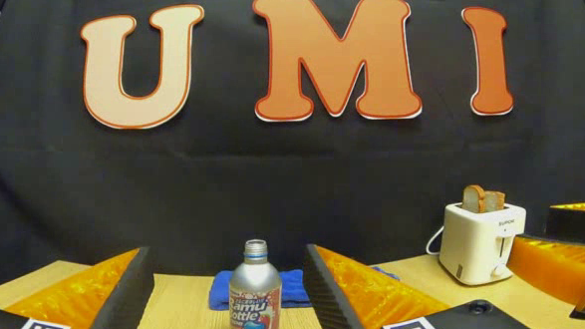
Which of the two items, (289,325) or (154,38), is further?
(154,38)

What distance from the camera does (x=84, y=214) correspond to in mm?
563

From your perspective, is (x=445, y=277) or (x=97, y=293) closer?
(x=97, y=293)

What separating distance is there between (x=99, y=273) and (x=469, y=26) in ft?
2.823

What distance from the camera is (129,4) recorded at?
594mm

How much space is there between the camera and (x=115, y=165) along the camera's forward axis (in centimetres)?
56.8

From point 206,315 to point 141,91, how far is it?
1.649ft

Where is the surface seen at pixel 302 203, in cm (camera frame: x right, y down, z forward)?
(2.1, 8.8, 62.4)

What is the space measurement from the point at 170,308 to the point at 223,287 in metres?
0.103

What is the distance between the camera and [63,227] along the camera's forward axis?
557 mm

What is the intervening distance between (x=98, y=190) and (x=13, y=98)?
352 millimetres

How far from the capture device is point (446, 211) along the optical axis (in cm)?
61.9

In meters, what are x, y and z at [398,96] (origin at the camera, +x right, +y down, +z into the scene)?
(0.223, -0.149, 0.622)

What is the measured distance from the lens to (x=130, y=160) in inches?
22.52

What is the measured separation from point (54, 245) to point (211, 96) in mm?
533

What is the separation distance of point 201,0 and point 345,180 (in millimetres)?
538

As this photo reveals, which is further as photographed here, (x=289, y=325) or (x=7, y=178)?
(x=7, y=178)

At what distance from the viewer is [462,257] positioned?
51.1 centimetres

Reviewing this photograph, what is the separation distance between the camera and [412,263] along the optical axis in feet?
2.173

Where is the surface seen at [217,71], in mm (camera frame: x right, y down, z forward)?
(-144, -207, 588)

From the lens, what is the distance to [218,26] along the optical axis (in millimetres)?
592

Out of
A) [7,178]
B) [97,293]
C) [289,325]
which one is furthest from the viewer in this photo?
[7,178]

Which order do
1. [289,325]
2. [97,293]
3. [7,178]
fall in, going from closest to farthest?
[97,293] → [289,325] → [7,178]
